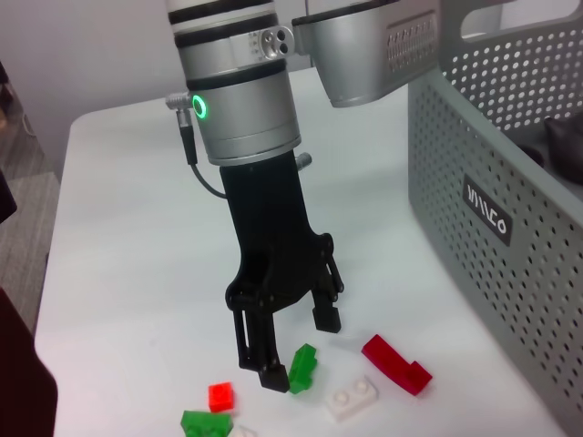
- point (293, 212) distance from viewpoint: 32 cm.
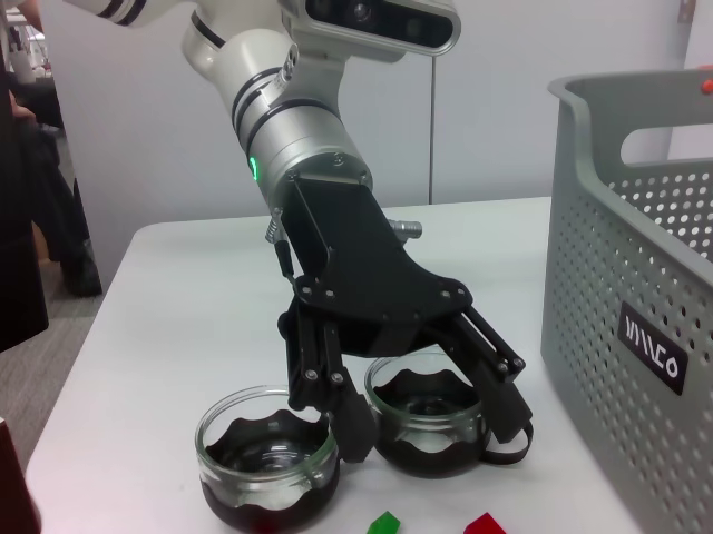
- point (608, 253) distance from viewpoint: 35 cm.
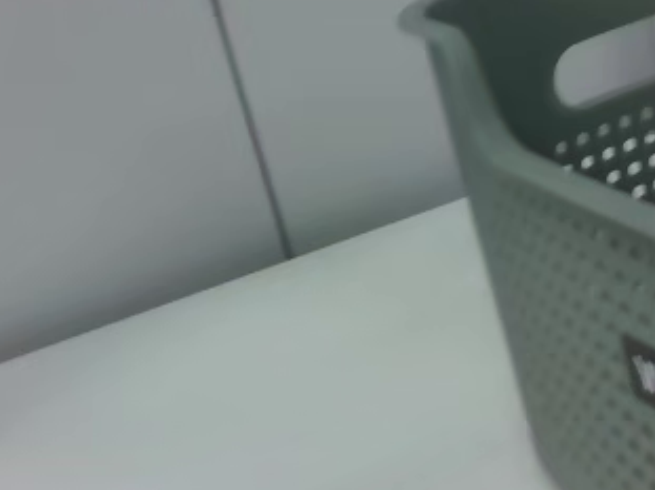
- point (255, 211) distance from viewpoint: 82 cm.
